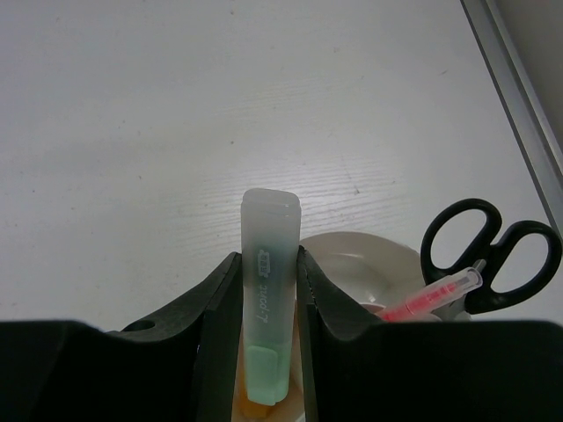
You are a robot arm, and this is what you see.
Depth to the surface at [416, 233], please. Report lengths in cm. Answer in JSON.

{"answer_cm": 30.9}

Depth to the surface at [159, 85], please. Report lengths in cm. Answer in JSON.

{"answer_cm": 33.0}

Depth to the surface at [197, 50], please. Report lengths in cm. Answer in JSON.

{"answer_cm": 34.6}

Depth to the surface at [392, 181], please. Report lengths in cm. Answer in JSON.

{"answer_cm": 32.2}

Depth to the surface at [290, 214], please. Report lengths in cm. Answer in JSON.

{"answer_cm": 12.8}

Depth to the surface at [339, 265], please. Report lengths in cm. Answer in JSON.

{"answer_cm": 28.1}

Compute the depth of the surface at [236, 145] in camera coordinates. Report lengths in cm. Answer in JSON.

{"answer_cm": 31.9}

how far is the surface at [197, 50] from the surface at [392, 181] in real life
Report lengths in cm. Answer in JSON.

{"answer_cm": 23.1}

